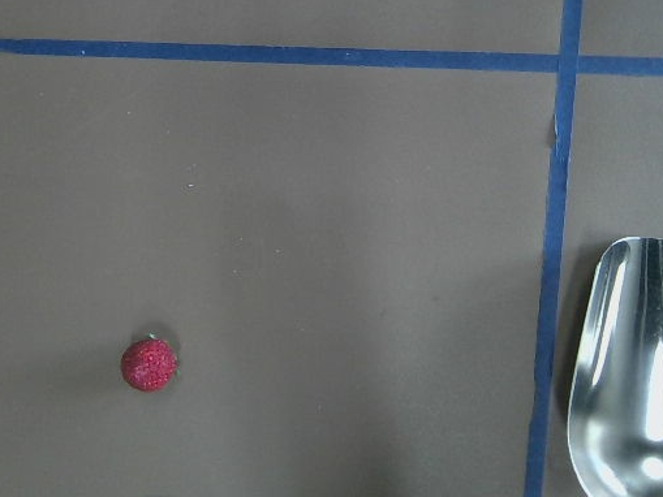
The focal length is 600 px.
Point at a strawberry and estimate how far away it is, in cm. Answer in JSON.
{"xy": [150, 361], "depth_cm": 35.6}
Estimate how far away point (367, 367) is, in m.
0.360
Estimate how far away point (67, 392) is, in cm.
38.8
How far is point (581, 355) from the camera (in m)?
0.332
